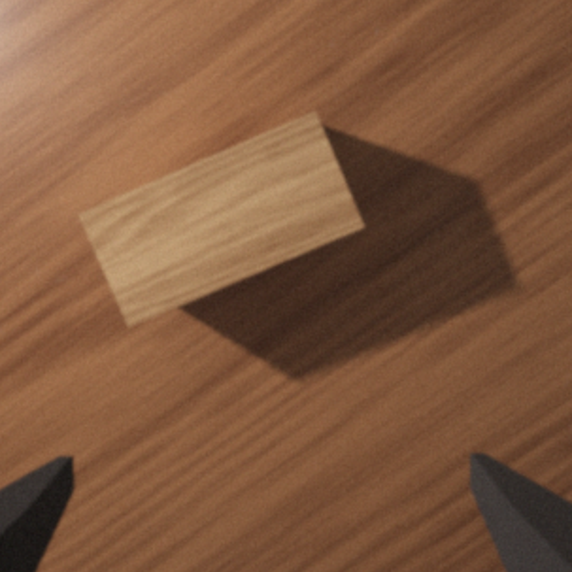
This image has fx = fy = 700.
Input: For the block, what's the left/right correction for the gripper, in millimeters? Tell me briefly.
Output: 24 mm to the left, approximately.
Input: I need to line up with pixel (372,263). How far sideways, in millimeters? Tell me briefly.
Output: Should be 51 mm to the right.
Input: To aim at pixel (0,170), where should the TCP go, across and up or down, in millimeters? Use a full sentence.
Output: The move is 147 mm to the left and 46 mm up.
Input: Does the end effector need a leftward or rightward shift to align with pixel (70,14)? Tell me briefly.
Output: Left, I think.
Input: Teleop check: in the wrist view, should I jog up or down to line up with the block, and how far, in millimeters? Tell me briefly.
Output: Approximately 29 mm up.
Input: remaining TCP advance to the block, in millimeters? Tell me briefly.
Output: Still 167 mm.
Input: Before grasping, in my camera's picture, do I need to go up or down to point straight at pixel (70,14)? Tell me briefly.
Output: Up in the wrist-cam view.
